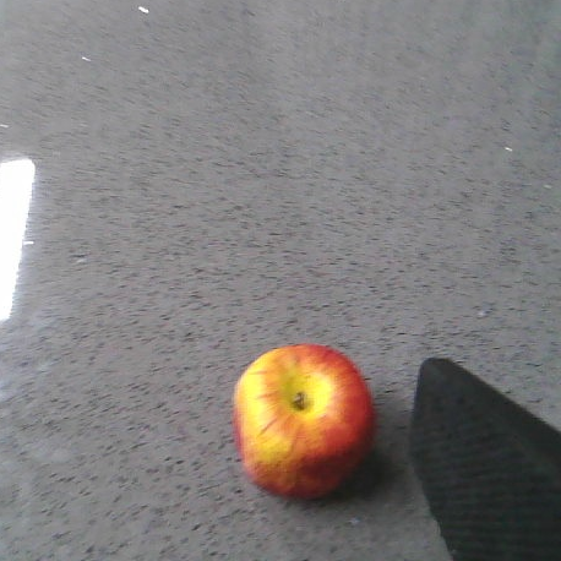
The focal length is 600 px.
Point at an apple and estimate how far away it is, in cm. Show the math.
Location: (304, 410)
Edge pixels: (304, 344), (304, 497)
Span in pixels = 497 − 344 = 153 px
Physical span ≈ 7.3 cm
Depth = focal length × physical span / span in pixels = 600 × 7.3 / 153 = 28.6 cm
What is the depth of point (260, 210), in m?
0.470
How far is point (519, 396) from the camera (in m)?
0.347
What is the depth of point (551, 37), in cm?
59.0
